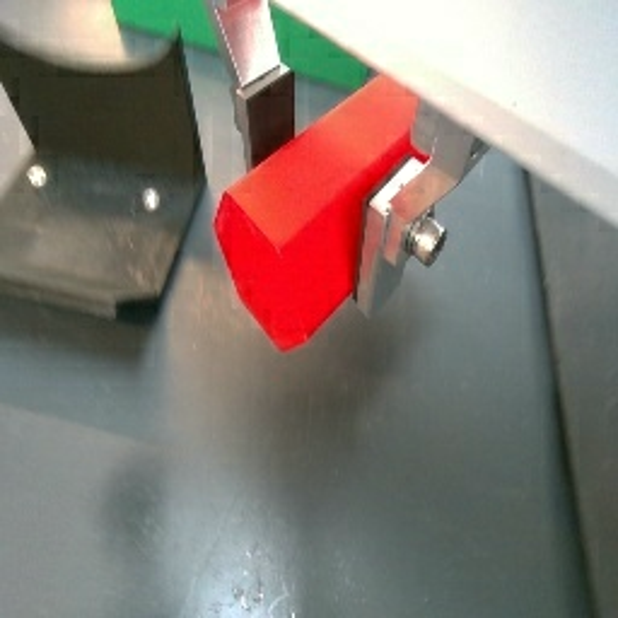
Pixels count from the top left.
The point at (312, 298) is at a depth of 12.3 centimetres.
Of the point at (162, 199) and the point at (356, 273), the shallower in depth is the point at (356, 273).
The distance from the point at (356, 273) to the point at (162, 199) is 14.9 centimetres.
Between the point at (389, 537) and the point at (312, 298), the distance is 8.8 centimetres.
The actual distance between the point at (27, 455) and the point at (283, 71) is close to 16.7 centimetres.
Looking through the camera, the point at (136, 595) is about 14.6 centimetres away.
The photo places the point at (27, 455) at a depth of 16.9 centimetres.
